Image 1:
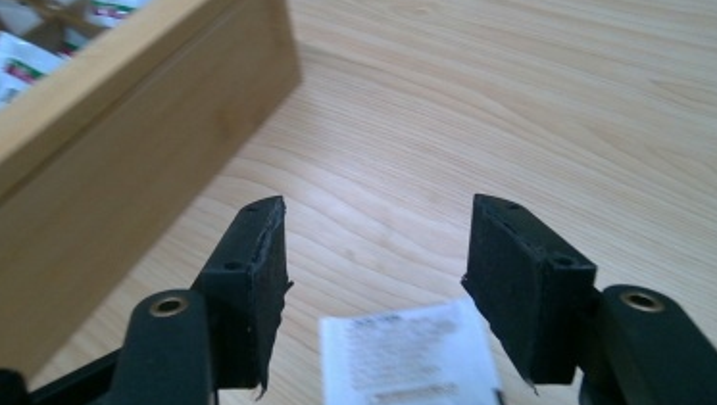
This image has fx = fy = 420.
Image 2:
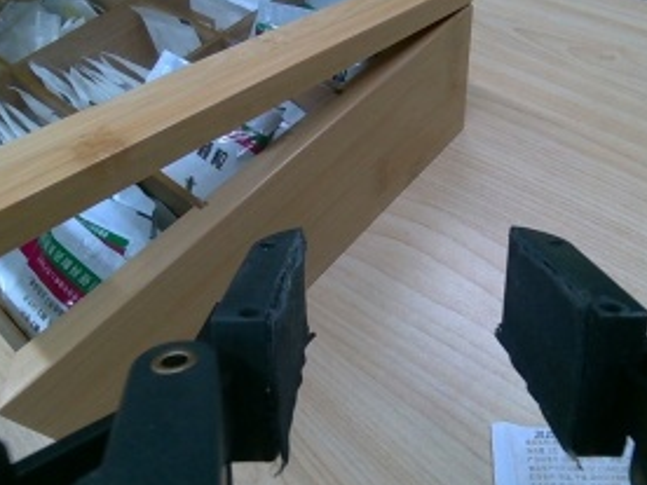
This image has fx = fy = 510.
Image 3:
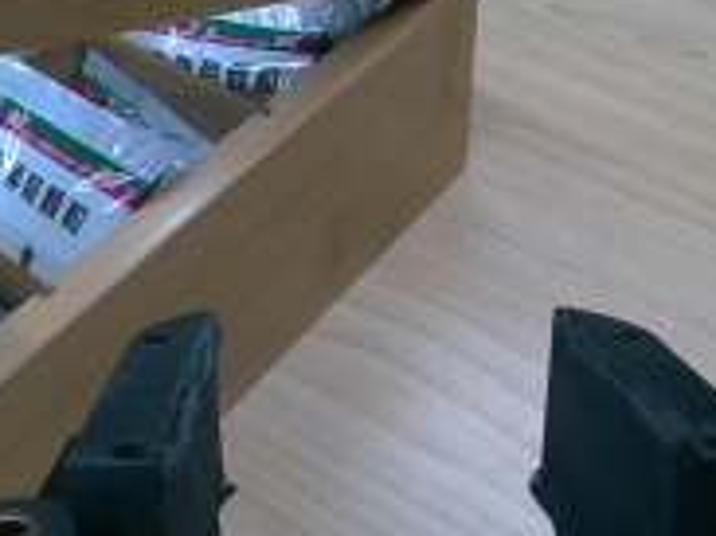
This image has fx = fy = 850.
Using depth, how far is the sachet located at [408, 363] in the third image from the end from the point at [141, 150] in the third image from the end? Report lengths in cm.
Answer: 14.6 centimetres
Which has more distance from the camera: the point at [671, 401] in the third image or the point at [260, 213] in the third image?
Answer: The point at [260, 213] in the third image
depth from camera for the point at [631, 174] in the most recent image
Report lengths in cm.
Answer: 29.2 centimetres
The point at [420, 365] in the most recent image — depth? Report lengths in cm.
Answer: 24.6 centimetres
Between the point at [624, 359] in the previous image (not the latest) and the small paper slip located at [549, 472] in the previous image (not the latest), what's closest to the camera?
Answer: The point at [624, 359] in the previous image (not the latest)
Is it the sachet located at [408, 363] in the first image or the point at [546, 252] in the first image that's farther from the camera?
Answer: The sachet located at [408, 363] in the first image
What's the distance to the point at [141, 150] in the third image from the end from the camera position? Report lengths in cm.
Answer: 17.9 centimetres
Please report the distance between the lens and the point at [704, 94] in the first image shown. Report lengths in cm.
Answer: 24.6 centimetres
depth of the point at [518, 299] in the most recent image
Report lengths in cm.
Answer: 26.0 centimetres
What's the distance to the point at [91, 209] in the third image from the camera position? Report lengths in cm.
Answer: 19.0 centimetres
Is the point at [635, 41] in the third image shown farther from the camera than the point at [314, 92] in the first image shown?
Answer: Yes
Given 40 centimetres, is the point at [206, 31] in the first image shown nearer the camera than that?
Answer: Yes
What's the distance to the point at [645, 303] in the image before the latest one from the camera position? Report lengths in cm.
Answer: 20.2 centimetres
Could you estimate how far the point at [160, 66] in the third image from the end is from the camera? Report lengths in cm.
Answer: 17.2 centimetres
